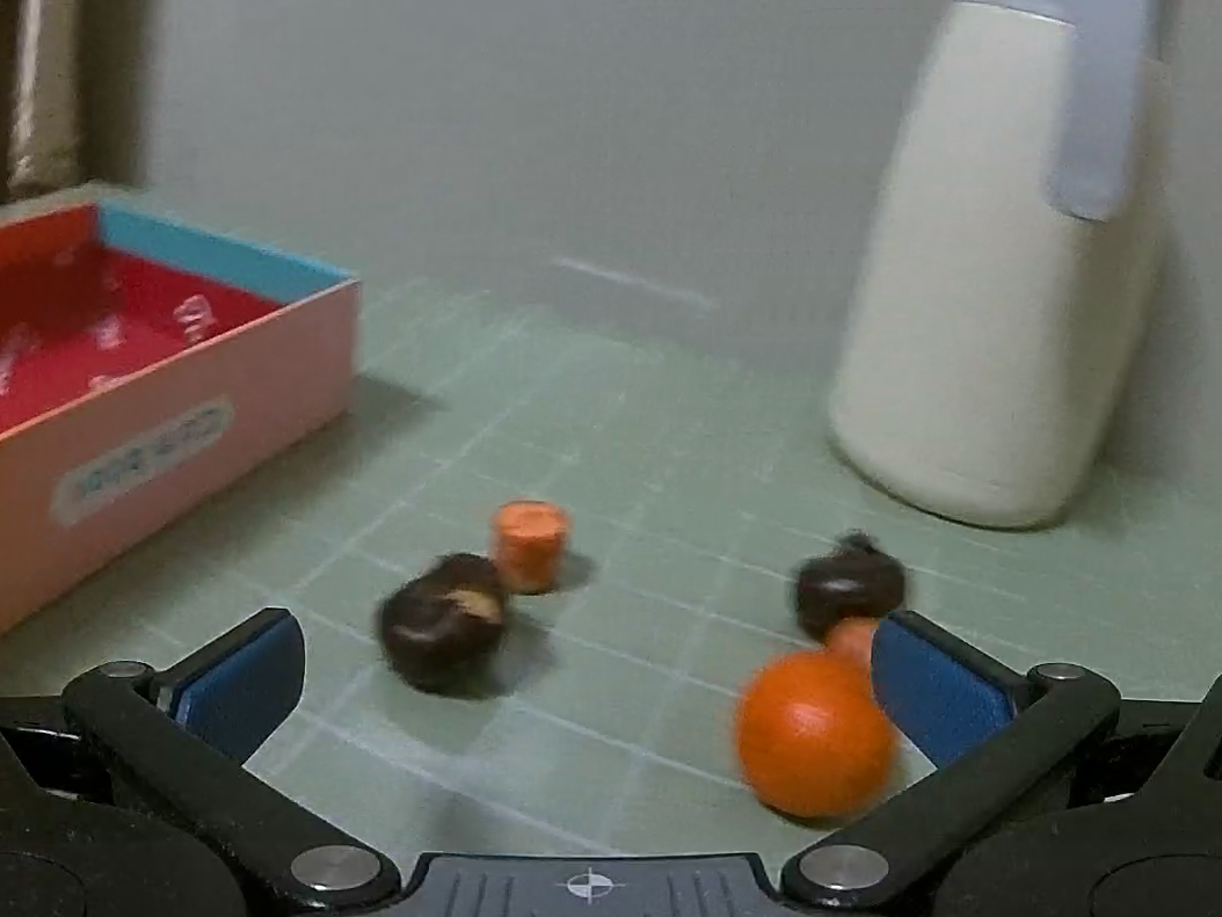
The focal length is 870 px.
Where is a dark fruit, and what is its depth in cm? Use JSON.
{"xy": [858, 579], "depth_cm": 24.8}
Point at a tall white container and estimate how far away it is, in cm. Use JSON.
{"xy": [1019, 217], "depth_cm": 28.8}
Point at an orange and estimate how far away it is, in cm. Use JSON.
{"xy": [813, 741], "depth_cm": 17.9}
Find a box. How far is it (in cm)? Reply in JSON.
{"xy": [72, 375], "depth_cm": 32.6}
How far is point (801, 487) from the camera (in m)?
0.35
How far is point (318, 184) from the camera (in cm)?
59.8
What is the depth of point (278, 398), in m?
0.29
